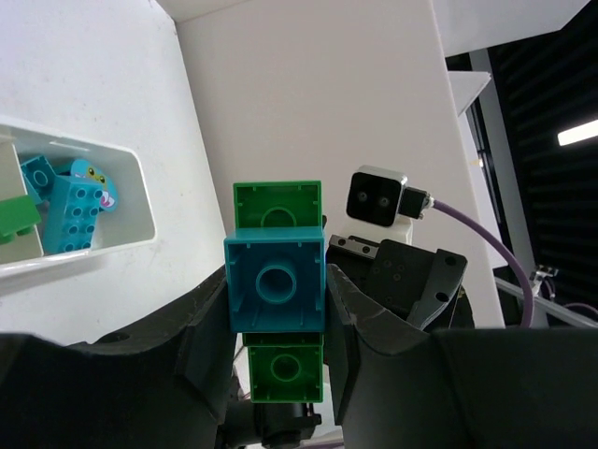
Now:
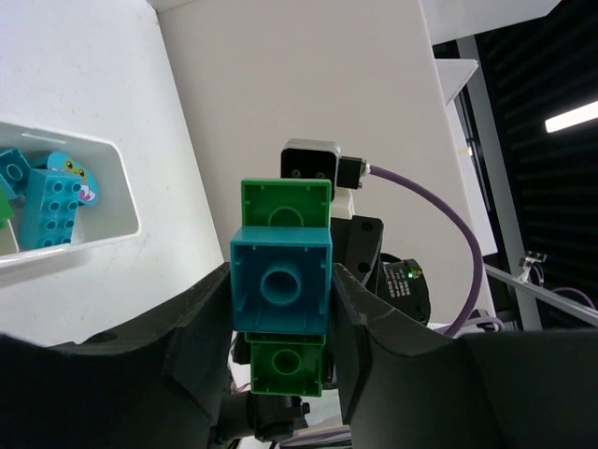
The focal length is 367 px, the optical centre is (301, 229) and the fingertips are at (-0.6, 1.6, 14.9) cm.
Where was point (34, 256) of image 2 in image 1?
[56, 260]
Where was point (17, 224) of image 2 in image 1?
[41, 228]
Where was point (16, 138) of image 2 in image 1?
[43, 146]
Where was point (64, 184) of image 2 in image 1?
[86, 191]
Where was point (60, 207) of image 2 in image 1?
[82, 212]
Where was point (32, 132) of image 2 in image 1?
[59, 140]
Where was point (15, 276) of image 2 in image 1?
[38, 279]
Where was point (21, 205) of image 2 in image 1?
[45, 210]
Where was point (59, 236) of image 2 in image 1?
[80, 240]
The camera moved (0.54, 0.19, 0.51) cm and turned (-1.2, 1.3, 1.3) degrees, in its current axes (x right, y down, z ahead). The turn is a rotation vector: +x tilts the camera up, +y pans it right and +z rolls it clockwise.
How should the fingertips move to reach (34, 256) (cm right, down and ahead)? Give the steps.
Same point in image 1: (56, 260)
Lens distortion: small, but the point shifts too little to triangulate reliably
Depth ~ 23.2 cm
Right of the camera ~ -17.1 cm
Down from the camera ~ 1.7 cm
Offset = (right, down, depth) - fingertips = (-17.1, 1.7, 23.2) - (-0.6, 1.6, 14.9) = (-16.5, 0.1, 8.3) cm
Between the fingers? no
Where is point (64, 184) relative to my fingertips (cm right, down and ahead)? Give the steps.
Same point in image 1: (86, 191)
Lens distortion: small
With the camera's turn undone = (86, 191) rotated by (1.2, -1.3, -1.3) degrees = (73, 188)
Parallax in x = 73 - 64 = 9 px, too small to triangulate
Depth ~ 29.0 cm
Right of the camera ~ -19.0 cm
Down from the camera ~ -3.6 cm
Offset = (right, down, depth) - fingertips = (-19.0, -3.6, 29.0) - (-0.6, 1.6, 14.9) = (-18.4, -5.2, 14.1) cm
Between the fingers? no
